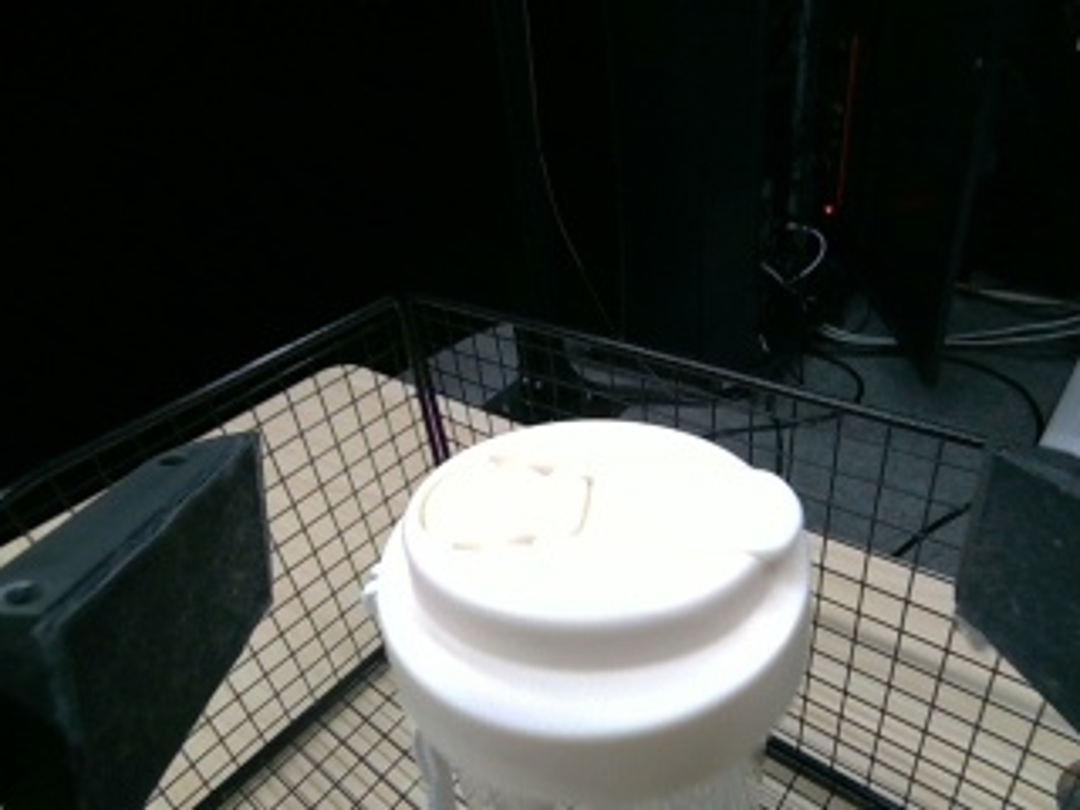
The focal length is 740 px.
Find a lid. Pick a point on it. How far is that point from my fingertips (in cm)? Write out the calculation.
Where the fingertips would meet: at (597, 447), depth ≈ 11.2 cm
Lid: at (602, 558), depth ≈ 12.9 cm
Forward = object depth − fingertip depth = 12.9 − 11.2 = 1.7 cm
Right of the fingertips ≈ 0.2 cm
Down from the fingertips ≈ 2.0 cm
Total distance = √(forward² + right² + down²) = √(1.7² + 0.2² + 2.0²) = 2.6 cm
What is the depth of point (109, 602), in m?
0.062
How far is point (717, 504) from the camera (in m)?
0.139
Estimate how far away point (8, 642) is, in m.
0.056
